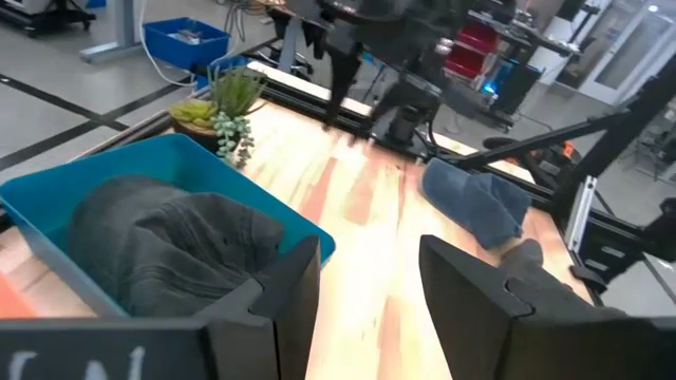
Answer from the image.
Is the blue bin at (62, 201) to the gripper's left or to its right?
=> Left.
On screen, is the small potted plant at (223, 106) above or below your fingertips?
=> The small potted plant at (223, 106) appears above the fingertips in the camera image.
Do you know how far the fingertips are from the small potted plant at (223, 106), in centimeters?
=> I estimate 42.8 centimeters.
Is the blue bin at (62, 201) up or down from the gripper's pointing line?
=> Move the gripper down.
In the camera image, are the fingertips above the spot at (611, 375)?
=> Yes.
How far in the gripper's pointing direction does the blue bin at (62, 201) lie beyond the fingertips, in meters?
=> Roughly 0.217 meters.
